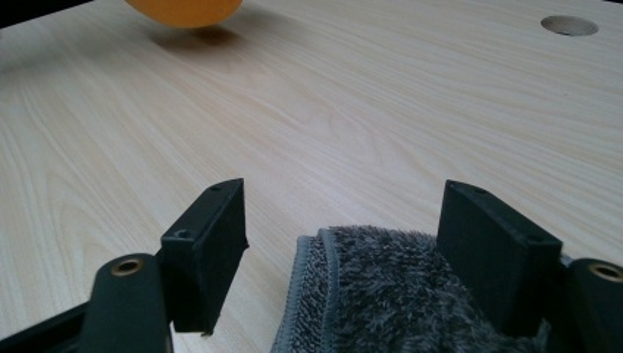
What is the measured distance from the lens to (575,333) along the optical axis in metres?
0.055

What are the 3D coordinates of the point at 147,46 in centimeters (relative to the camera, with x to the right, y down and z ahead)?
(-18.6, -14.8, 36.1)

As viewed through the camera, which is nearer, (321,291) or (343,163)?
(321,291)

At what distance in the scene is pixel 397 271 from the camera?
135mm

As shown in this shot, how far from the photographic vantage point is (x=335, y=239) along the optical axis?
14.2cm

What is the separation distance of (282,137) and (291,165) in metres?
0.030

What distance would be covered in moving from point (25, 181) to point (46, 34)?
0.298 metres

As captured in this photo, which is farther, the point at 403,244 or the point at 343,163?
the point at 343,163

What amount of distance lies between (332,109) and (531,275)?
8.05 inches

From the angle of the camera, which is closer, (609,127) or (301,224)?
(301,224)

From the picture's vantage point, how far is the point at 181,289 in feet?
0.225

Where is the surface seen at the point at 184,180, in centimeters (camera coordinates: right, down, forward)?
(-8.5, 0.3, 21.5)

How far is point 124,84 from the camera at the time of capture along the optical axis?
0.307 meters

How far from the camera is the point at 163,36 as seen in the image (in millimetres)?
379

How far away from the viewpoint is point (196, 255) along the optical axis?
67 millimetres

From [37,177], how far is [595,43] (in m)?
0.481

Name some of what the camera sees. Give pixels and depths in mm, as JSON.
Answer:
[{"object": "grey fluffy cloth", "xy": [382, 294], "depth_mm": 129}]

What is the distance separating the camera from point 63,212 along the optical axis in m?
0.203
